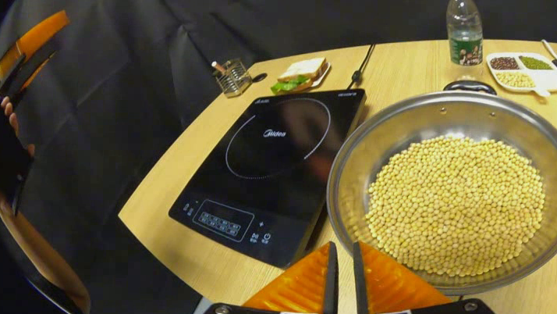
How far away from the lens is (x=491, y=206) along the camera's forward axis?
0.592ft

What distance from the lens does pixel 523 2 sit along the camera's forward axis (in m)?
0.279

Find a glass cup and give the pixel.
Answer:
[230, 78]

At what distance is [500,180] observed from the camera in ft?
0.619

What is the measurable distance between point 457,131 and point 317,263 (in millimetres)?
264

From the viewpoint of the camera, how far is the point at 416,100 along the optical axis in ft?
0.858

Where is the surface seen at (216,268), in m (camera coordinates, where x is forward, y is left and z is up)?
(0.300, 0.091, -0.167)

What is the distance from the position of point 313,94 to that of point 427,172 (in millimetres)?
248

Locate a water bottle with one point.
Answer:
(465, 25)

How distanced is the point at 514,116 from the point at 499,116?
0.020m

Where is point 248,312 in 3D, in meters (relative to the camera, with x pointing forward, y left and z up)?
(0.072, 0.015, -0.061)

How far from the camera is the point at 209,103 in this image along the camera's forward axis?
106.5cm

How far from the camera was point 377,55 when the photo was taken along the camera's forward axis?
1.831 feet

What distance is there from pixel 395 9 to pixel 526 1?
1.309ft

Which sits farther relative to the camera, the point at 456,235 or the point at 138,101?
the point at 138,101

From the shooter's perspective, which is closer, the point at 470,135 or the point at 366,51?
the point at 470,135

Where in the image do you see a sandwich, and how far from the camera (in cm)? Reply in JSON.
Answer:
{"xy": [302, 75], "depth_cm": 52.6}

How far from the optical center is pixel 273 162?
331 millimetres

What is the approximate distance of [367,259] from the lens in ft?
0.371

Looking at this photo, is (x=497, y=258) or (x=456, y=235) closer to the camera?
(x=497, y=258)

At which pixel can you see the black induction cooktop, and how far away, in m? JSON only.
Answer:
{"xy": [273, 162], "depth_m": 0.333}
